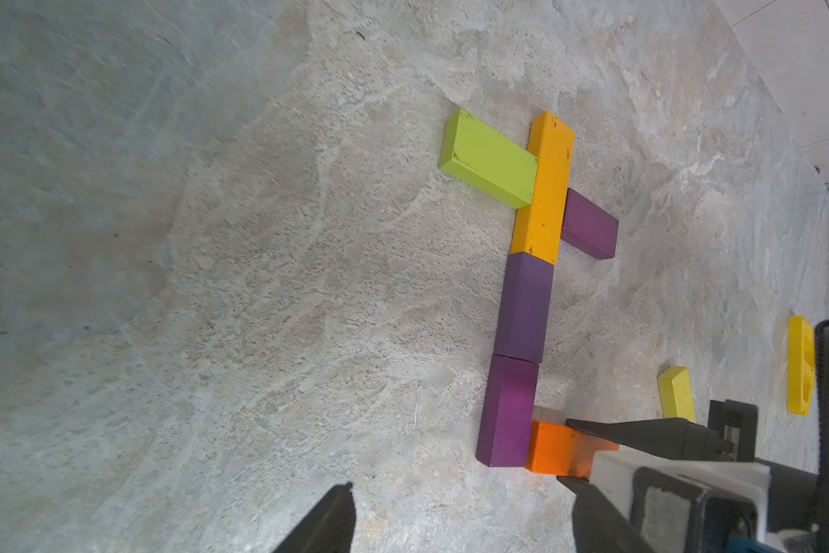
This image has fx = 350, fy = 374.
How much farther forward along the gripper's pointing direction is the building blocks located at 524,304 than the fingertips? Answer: Something like 12.7 cm.
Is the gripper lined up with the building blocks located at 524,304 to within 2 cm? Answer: No.
